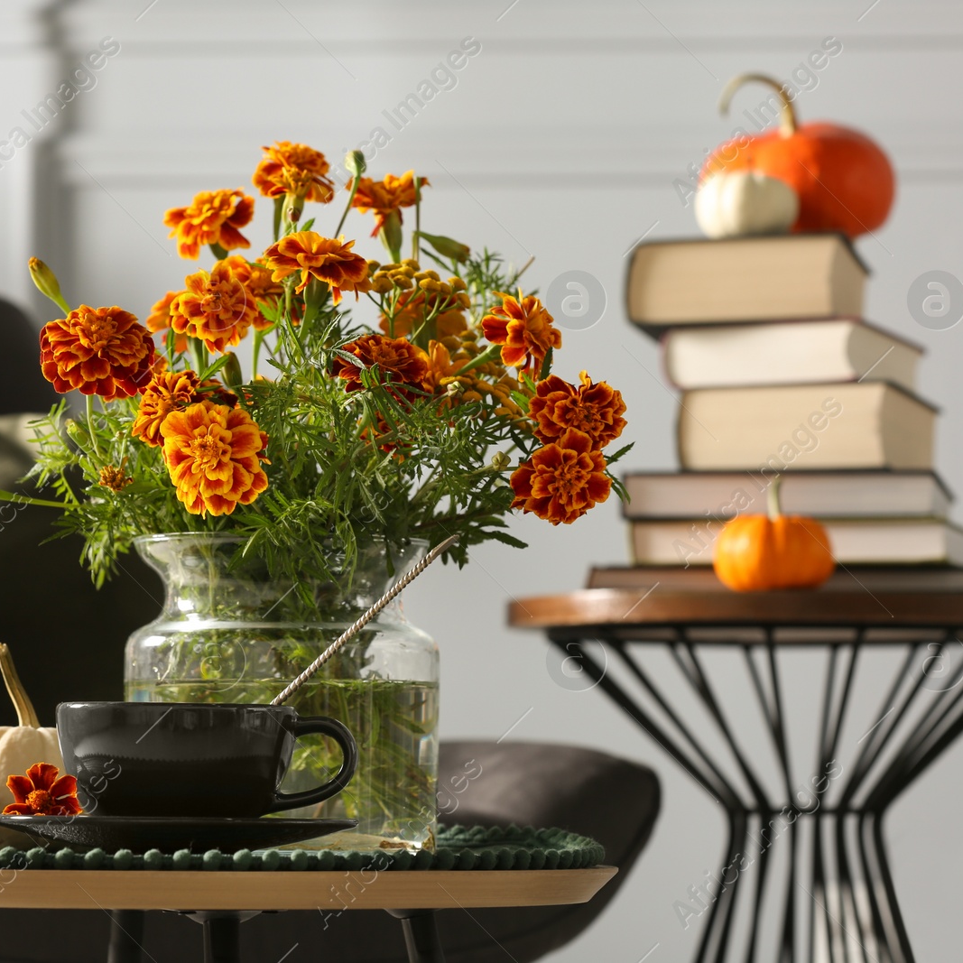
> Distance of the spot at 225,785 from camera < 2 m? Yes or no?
yes
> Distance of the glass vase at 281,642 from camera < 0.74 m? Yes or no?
no
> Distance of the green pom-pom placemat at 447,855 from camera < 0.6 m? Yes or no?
no
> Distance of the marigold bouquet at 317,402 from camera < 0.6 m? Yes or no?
no
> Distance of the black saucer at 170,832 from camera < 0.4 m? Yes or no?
no
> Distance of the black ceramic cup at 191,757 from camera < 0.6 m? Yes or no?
no
